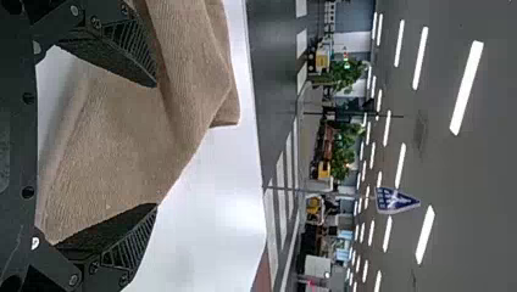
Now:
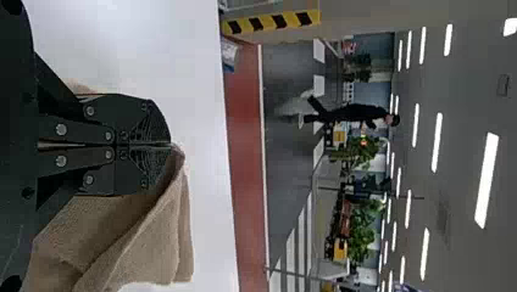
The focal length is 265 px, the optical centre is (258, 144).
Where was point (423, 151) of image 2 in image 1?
[405, 69]
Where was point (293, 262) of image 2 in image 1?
[282, 181]
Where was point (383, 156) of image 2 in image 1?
[364, 81]
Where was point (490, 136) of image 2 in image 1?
[475, 44]
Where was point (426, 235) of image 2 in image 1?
[402, 150]
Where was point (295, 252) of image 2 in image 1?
[284, 172]
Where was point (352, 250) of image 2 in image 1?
[335, 170]
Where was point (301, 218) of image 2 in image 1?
[288, 143]
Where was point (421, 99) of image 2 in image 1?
[407, 14]
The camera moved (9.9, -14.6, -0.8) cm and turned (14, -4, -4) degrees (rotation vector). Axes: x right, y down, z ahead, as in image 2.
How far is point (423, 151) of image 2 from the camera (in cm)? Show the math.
In image 1: (405, 69)
Lens distortion: small
With the camera's turn undone = (405, 69) rotated by (-14, 4, 4) degrees = (427, 145)
Parallax in y = 145 - 151 = -6 px, too small to triangulate
Depth by eye ~ 681.7 cm
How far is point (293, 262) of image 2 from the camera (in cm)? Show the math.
In image 1: (282, 181)
Lens distortion: small
With the camera's turn undone = (282, 181) rotated by (-14, 4, 4) degrees = (298, 254)
Parallax in y = 254 - 262 = -8 px, too small to triangulate
Depth by eye ~ 501.6 cm
